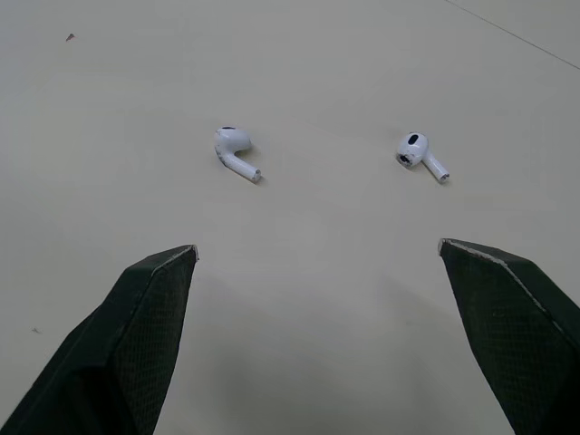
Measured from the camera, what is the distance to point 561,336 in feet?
0.191

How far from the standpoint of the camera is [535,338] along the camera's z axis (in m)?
0.064

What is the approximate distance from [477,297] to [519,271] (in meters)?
0.015

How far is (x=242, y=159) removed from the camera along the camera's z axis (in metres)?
0.177

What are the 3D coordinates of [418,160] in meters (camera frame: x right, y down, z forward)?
(0.065, -0.030, 0.181)

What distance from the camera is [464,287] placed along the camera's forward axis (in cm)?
9.0

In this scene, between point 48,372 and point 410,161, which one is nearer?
point 48,372

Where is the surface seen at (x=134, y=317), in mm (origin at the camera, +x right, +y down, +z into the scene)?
(-28, 18, 63)

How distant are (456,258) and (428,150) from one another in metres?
0.105

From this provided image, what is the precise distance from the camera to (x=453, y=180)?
18.6 centimetres

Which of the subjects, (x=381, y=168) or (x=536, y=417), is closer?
(x=536, y=417)

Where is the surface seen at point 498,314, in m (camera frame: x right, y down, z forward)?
(0.044, 0.020, 0.075)

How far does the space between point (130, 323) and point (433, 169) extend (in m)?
0.164

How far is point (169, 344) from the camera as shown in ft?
0.261

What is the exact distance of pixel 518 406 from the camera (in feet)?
0.225

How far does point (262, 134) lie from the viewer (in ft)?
0.613

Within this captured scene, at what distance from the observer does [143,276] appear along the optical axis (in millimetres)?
71

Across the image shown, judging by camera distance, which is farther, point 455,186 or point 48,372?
point 455,186

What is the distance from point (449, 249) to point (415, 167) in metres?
0.099
